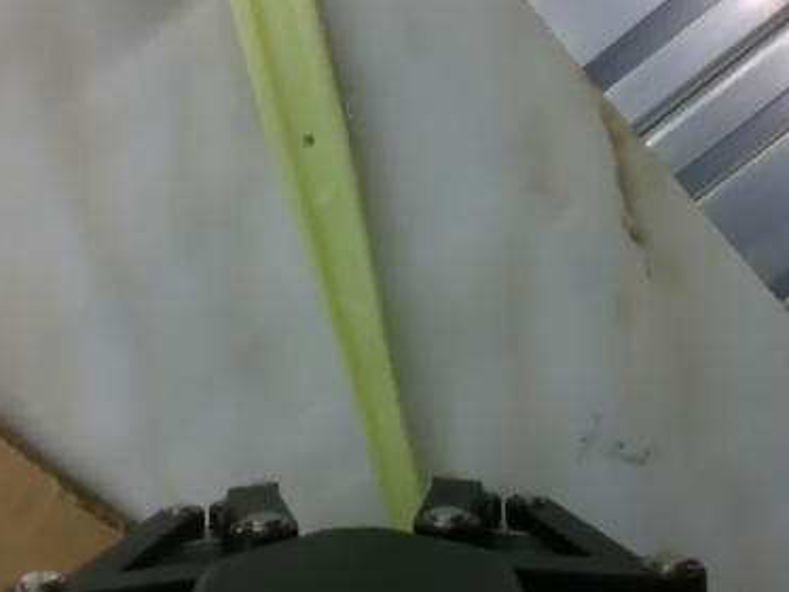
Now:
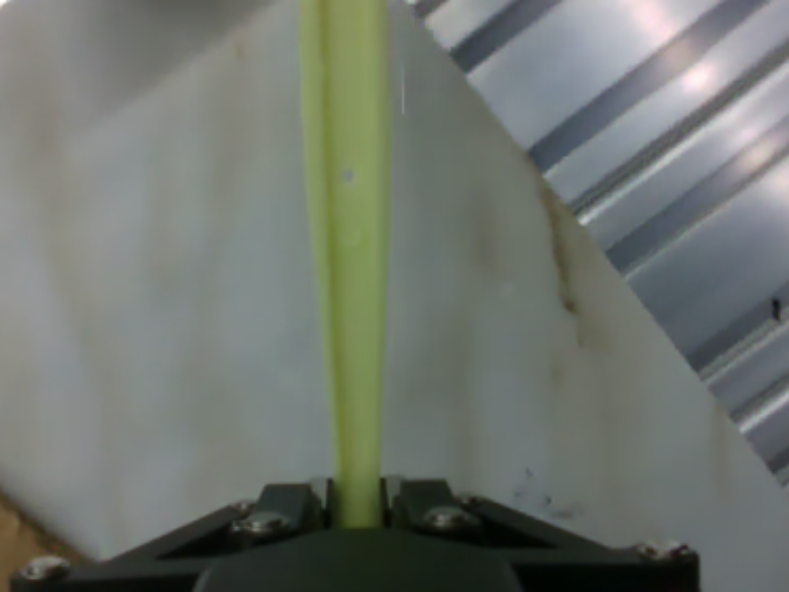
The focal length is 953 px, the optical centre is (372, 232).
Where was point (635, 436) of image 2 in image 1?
[714, 374]
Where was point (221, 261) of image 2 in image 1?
[257, 204]
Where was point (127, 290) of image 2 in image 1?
[160, 240]
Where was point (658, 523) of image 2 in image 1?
[739, 466]
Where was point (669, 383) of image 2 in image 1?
[749, 316]
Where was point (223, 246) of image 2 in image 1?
[258, 188]
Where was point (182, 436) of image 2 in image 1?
[225, 392]
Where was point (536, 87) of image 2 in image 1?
out of view
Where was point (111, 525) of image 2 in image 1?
[155, 487]
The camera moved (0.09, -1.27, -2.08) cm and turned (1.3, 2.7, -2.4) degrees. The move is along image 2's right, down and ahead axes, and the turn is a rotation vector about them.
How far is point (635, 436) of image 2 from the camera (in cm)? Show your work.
In image 1: (714, 374)
Lens distortion: small
With the camera's turn undone = (714, 374) rotated by (-1.3, -2.7, 2.4) degrees = (659, 407)
Disparity in y = 407 − 436 = -29 px
Pixels from centre = 407 − 232 = 175 px
Depth = (focal length × move down − pixels from centre × move ahead) ÷ disparity = (953 × (-1.27) − 175 × (-2.08)) ÷ (-29) = (-1210.31 − (-364)) ÷ (-29) = -846.31 ÷ (-29) = 29.2 cm
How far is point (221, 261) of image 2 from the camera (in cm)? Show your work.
In image 1: (257, 204)
Lens distortion: small
With the camera's turn undone = (257, 204) rotated by (-1.3, -2.7, 2.4) degrees = (212, 220)
Disparity in y = 220 − 261 = -41 px
Pixels from centre = 220 − 232 = -12 px
Depth = (focal length × move down − pixels from centre × move ahead) ÷ disparity = (953 × (-1.27) − (-12) × (-2.08)) ÷ (-41) = (-1210.31 − 24.96) ÷ (-41) = -1235.27 ÷ (-41) = 30.1 cm
